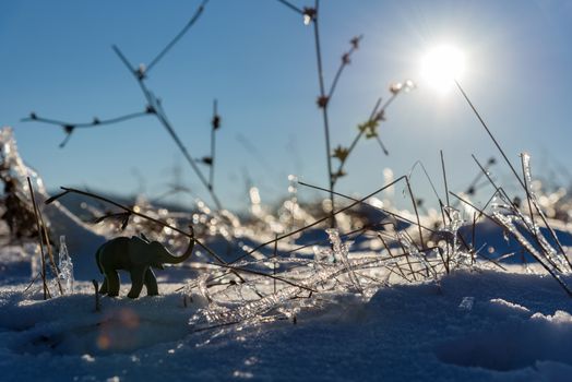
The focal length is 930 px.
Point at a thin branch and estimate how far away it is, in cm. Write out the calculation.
Position in the image: (134, 213)
Opposite edges: (62, 187), (224, 261)
Size in the image = √((224 − 62)² + (261 − 187)²) = 178 px
Real size ≈ 10.3 cm
Distance from the camera = focal length × real size / size in the image = 930 × 10.3 / 178 = 53.8 cm
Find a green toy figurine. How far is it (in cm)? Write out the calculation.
Position in the image: (135, 263)
Opposite edges: (100, 271), (192, 249)
Size in the image = √((192 − 100)² + (271 − 249)²) = 95 px
Real size ≈ 5.7 cm
Distance from the camera = focal length × real size / size in the image = 930 × 5.7 / 95 = 55.8 cm
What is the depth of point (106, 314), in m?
0.52
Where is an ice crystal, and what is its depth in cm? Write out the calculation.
Position in the image: (66, 267)
Opposite edges: (62, 235), (68, 294)
Size in the image = √((68 − 62)² + (294 − 235)²) = 59 px
Real size ≈ 3.9 cm
Distance from the camera = focal length × real size / size in the image = 930 × 3.9 / 59 = 61.5 cm
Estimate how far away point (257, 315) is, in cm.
50.1
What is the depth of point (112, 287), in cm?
55.9
